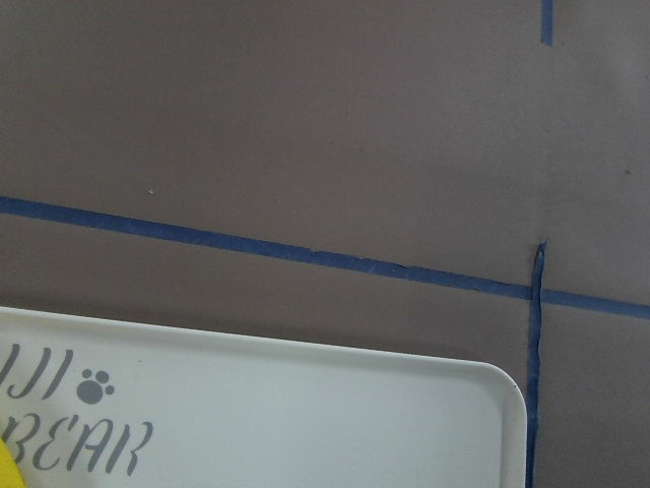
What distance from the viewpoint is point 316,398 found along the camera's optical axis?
0.295 metres

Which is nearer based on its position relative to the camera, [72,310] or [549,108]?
[72,310]

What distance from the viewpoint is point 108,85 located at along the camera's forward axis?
30.6 centimetres

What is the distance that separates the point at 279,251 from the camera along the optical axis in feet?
1.014

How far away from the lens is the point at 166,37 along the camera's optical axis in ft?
1.051

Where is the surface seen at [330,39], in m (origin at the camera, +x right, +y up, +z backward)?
(0.004, 0.152, -0.346)

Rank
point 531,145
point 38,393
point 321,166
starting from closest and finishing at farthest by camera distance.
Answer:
point 38,393
point 321,166
point 531,145

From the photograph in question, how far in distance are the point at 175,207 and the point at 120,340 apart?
0.086 m

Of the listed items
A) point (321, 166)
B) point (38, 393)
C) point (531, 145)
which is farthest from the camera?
point (531, 145)

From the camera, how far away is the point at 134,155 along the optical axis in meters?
0.301

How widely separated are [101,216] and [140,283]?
0.048 meters

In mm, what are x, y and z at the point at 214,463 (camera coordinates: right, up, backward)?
(-65, -126, -276)

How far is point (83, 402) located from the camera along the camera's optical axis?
267 millimetres

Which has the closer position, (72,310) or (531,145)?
(72,310)

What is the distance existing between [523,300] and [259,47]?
260mm

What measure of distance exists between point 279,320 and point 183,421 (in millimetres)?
81

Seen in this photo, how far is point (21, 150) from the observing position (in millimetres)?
288

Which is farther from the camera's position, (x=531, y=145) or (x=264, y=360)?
(x=531, y=145)

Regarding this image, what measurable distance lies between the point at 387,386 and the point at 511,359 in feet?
0.306

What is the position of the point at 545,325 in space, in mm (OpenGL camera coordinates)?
(158, -57, -339)

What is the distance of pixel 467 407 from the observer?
0.313 meters

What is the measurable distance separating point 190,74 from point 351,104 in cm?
11.3

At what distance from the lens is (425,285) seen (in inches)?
12.83
